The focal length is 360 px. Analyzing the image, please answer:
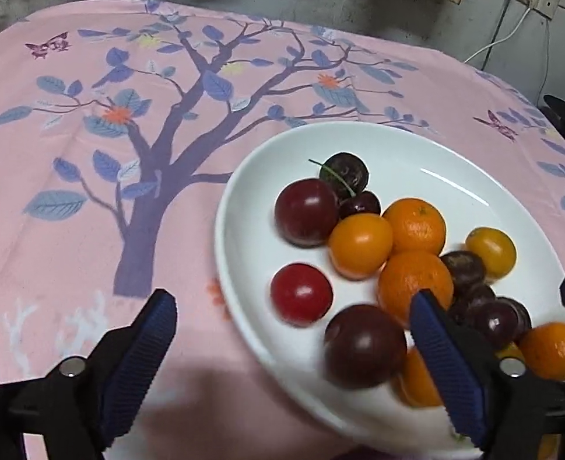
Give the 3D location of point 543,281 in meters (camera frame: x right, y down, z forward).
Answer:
(0.201, 0.044, 0.223)

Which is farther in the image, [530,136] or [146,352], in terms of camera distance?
[530,136]

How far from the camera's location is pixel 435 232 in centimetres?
20.7

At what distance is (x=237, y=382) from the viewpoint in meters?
0.164

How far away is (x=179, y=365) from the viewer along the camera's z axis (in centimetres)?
16.4

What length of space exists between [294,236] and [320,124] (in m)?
0.104

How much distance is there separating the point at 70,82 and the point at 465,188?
1.285ft

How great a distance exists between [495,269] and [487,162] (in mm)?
197

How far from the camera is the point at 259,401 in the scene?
0.523ft

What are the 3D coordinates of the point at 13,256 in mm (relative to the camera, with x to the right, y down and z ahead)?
(-165, 20, 175)

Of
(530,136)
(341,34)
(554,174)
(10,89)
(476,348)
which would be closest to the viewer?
(476,348)

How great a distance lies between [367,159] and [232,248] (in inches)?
5.97

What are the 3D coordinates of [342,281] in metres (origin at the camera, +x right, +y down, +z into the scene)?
(0.036, 0.031, 0.212)

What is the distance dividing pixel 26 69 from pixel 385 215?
0.393m

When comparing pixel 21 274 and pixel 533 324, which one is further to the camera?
pixel 533 324

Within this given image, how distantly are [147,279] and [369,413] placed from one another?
138 mm

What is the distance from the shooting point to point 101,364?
0.076 metres

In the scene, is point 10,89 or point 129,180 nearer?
point 129,180

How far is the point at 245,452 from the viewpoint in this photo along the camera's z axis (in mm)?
142

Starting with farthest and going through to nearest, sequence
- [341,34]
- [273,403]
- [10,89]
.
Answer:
[341,34] > [10,89] > [273,403]

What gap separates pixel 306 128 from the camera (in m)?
0.261

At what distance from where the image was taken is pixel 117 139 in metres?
0.263

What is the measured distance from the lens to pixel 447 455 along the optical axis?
121 millimetres
